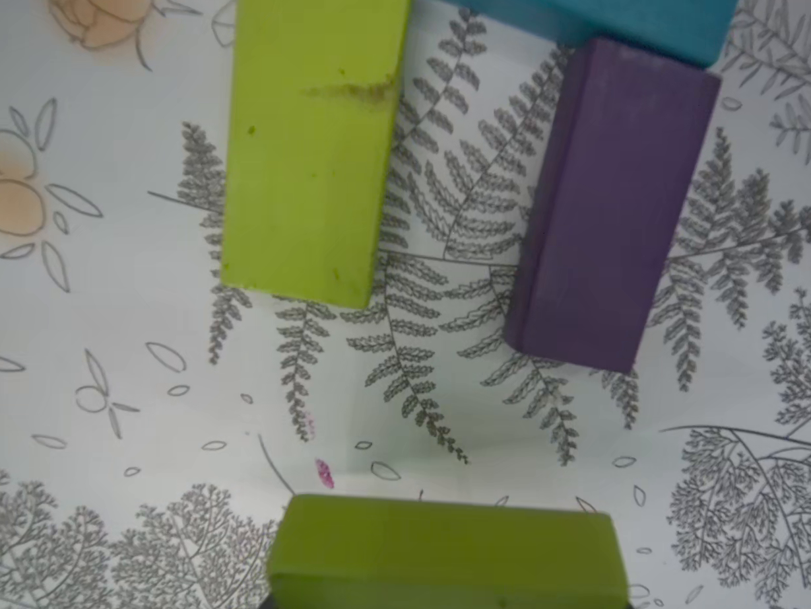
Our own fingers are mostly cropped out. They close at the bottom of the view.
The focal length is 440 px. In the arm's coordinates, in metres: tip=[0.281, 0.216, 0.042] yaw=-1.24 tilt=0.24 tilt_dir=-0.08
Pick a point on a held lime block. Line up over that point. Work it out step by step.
Held lime block: pixel (449, 567)
Where the gripper would land: (439, 602)
Offset right in the image: about 0.000 m
Offset up in the image: about 0.021 m
Image right, in the arm's axes = (cos(yaw), sin(yaw)) = (cos(-1.24), sin(-1.24)) = (0.325, -0.946)
Image up, in the arm's axes = (-sin(yaw), cos(yaw)) = (0.946, 0.325)
Move = offset right * image right + offset up * image up = 0.000 * (0.325, -0.946) + 0.021 * (0.946, 0.325) = (0.020, 0.007) m
New position = tip + move = (0.281, 0.216) + (0.020, 0.007) = (0.301, 0.223) m
Distance to move = sqrt(0.020^2 + 0.007^2) = 0.021 m
Lined up before the move (within 0.02 m)? 0.021 >= 0.02, so no
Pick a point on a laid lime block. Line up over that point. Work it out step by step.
Laid lime block: pixel (315, 129)
Where the gripper would land: (439, 602)
Offset right in the image: about -0.022 m
Offset up in the image: about 0.089 m
Image right, in the arm's axes = (cos(yaw), sin(yaw)) = (cos(-1.24), sin(-1.24)) = (0.325, -0.946)
Image up, in the arm's axes = (-sin(yaw), cos(yaw)) = (0.946, 0.325)
Move = offset right * image right + offset up * image up = -0.022 * (0.325, -0.946) + 0.089 * (0.946, 0.325) = (0.077, 0.050) m
New position = tip + move = (0.281, 0.216) + (0.077, 0.050) = (0.358, 0.266) m
Distance to move = sqrt(0.077^2 + 0.050^2) = 0.092 m
Lined up before the move (within 0.02 m)? 0.092 >= 0.02, so no
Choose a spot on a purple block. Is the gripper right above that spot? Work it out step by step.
Purple block: pixel (606, 204)
Where the gripper would land: (439, 602)
Offset right in the image: about 0.036 m
Offset up in the image: about 0.077 m
Image right, in the arm's axes = (cos(yaw), sin(yaw)) = (cos(-1.24), sin(-1.24)) = (0.325, -0.946)
Image up, in the arm's axes = (-sin(yaw), cos(yaw)) = (0.946, 0.325)
Move = offset right * image right + offset up * image up = 0.036 * (0.325, -0.946) + 0.077 * (0.946, 0.325) = (0.085, -0.009) m
New position = tip + move = (0.281, 0.216) + (0.085, -0.009) = (0.366, 0.207) m
Distance to move = sqrt(0.085^2 + (-0.009)^2) = 0.085 m
Lined up (within 0.02 m)? 0.085 >= 0.02, so no
